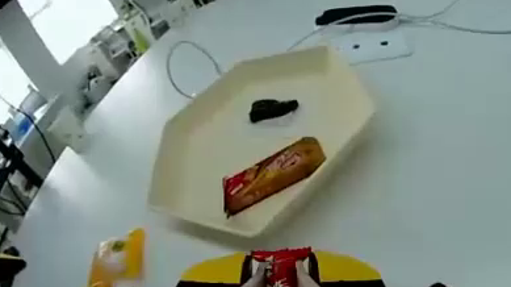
Quick check: the orange-brown snack bar wider than 1 cm? Yes or no?
Answer:
yes
How much length does the orange-brown snack bar have? Give it in centimetres. Number only.
Answer:
8.2
I'm wondering how far the red wrapped snack @ (281, 269) is from the orange-brown snack bar @ (275, 171). Give it in centimetres. Number only.
Answer:
10.0
Give me the range from the camera to the orange-brown snack bar. Give it in centimetres. Number only.
Answer:
19.6
Depth of the cream tray from the viewer? Give it in centimetres. Number only.
Answer:
23.3
